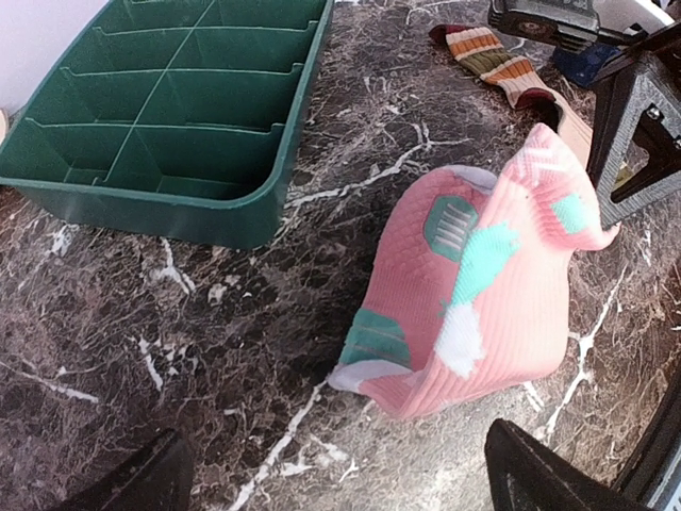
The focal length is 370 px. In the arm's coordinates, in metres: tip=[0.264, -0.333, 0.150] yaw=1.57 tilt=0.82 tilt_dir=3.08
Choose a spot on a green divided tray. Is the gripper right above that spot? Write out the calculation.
Green divided tray: pixel (162, 128)
Spot straight below the gripper: (325, 423)
Error right in the image ≈ -0.111 m
Error up in the image ≈ 0.181 m
Image right, in the arm's axes = (cos(yaw), sin(yaw)) = (cos(1.57), sin(1.57)) = (0.001, 1.000)
Image up, in the arm's axes = (-sin(yaw), cos(yaw)) = (-1.000, 0.001)
Move = error right × image right + error up × image up = -0.111 × (0.001, 1.000) + 0.181 × (-1.000, 0.001) = (-0.181, -0.111) m
Target = tip + move = (0.264, -0.333) + (-0.181, -0.111) = (0.083, -0.444) m
Distance to move = √((-0.181)² + (-0.111)²) = 0.212 m
Lined up (within 0.02 m)? 0.212 ≥ 0.02, so no
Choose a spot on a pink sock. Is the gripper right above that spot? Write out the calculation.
Pink sock: pixel (535, 213)
Spot straight below the gripper: (325, 423)
Error right in the image ≈ 0.088 m
Error up in the image ≈ 0.085 m
Image right, in the arm's axes = (cos(yaw), sin(yaw)) = (cos(1.57), sin(1.57)) = (0.001, 1.000)
Image up, in the arm's axes = (-sin(yaw), cos(yaw)) = (-1.000, 0.001)
Move = error right × image right + error up × image up = 0.088 × (0.001, 1.000) + 0.085 × (-1.000, 0.001) = (-0.085, 0.088) m
Target = tip + move = (0.264, -0.333) + (-0.085, 0.088) = (0.179, -0.245) m
Distance to move = √((-0.085)² + 0.088²) = 0.122 m
Lined up (within 0.02 m)? 0.122 ≥ 0.02, so no
